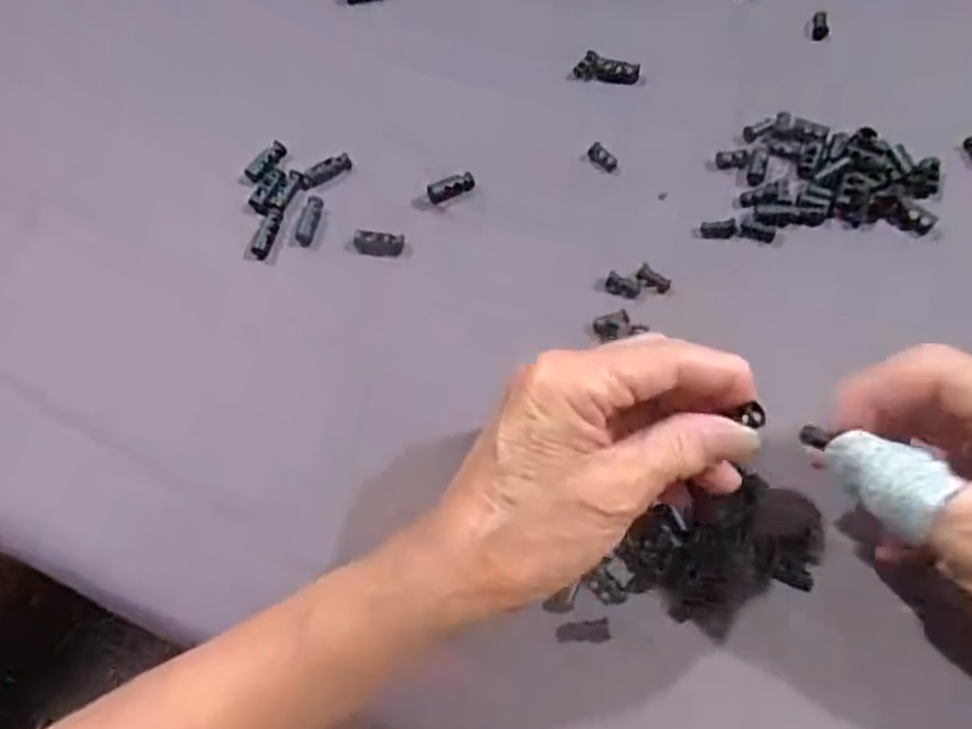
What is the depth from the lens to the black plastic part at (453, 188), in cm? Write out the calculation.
Edge pixels: (427, 196), (474, 178)
Real size across the view: about 2.6 cm
Size in pixels = sqrt((474 - 427)^2 + (196 - 178)^2) = 50 px
Focal length: about 770 px
Depth = focal length * real size / size in pixels = 770 * 2.6 / 50 = 40.0 cm
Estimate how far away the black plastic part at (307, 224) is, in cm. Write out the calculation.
Edge pixels: (317, 196), (299, 245)
Real size across the view: about 2.6 cm
Size in pixels = sqrt((317 - 299)^2 + (245 - 196)^2) = 52 px
Depth = focal length * real size / size in pixels = 770 * 2.6 / 52 = 38.5 cm
